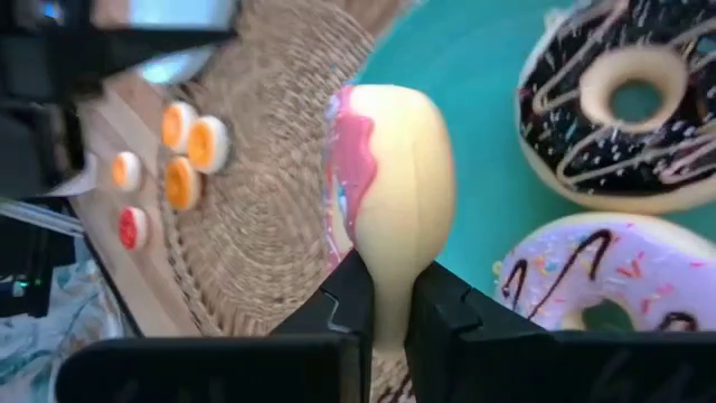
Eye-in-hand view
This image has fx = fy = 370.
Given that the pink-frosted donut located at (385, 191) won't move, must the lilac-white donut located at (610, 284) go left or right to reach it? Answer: Left
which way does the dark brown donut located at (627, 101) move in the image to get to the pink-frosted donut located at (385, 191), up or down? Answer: Down
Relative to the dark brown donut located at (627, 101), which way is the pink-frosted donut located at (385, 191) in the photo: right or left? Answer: Left
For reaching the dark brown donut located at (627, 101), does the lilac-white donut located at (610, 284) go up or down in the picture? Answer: Up
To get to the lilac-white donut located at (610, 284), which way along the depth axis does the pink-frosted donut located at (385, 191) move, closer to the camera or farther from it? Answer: Farther
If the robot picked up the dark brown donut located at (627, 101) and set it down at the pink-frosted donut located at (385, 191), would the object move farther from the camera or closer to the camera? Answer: Closer
